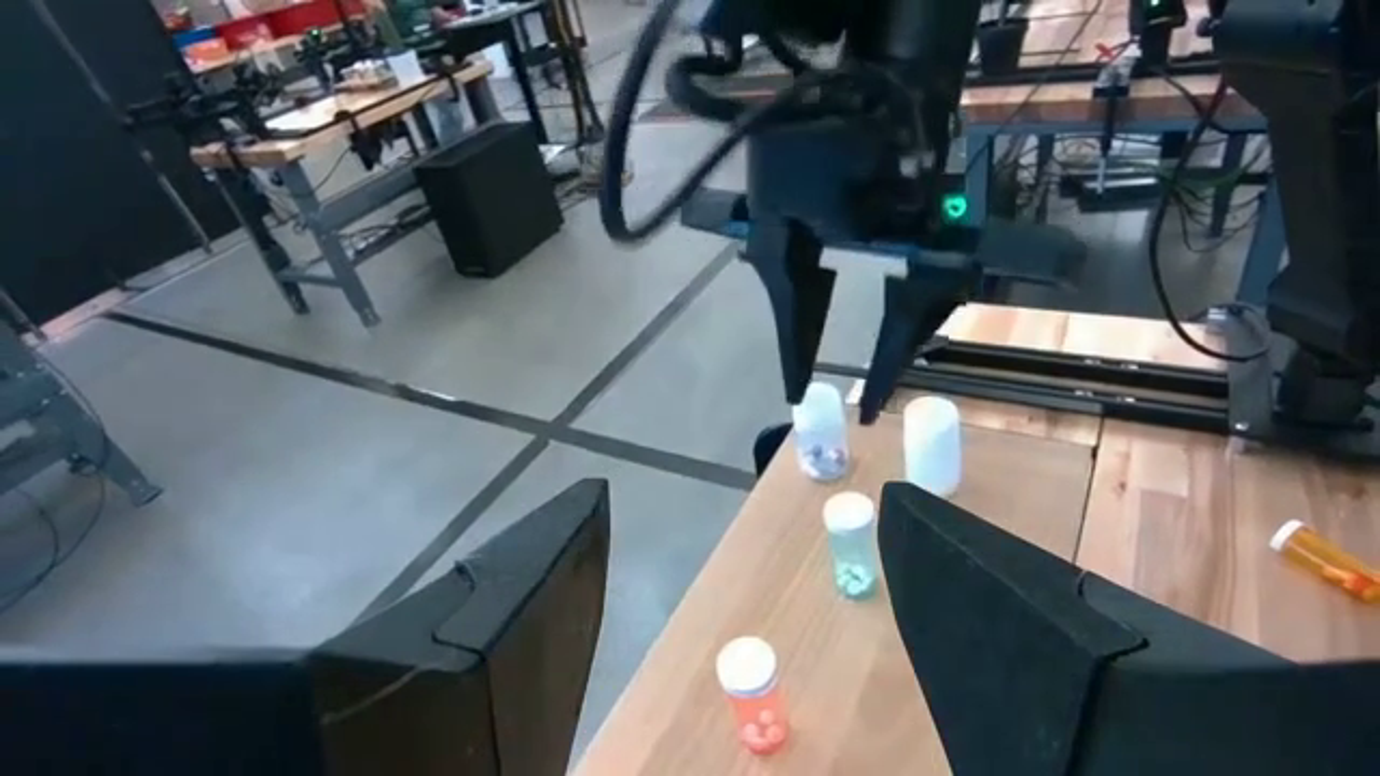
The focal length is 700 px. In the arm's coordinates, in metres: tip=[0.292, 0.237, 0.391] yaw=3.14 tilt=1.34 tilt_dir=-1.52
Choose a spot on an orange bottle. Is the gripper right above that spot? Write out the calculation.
Orange bottle: at (744, 664)
Where the gripper would land: below the image
Gap right in the image ≈ -0.030 m
Gap up in the image ≈ 0.110 m
Image right, in the arm's axes = (cos(yaw), sin(yaw)) = (cos(3.14), sin(3.14)) = (-1.000, 0.002)
Image up, in the arm's axes = (-sin(yaw), cos(yaw)) = (-0.002, -1.000)
Move = gap right × image right + gap up × image up = -0.030 × (-1.000, 0.002) + 0.110 × (-0.002, -1.000) = (0.030, -0.110) m
Goal = tip + move = (0.292, 0.237) + (0.030, -0.110) = (0.322, 0.127) m
Distance to move = √(0.030² + (-0.110)²) = 0.114 m
Lined up (within 0.02 m)? 0.114 ≥ 0.02, so no
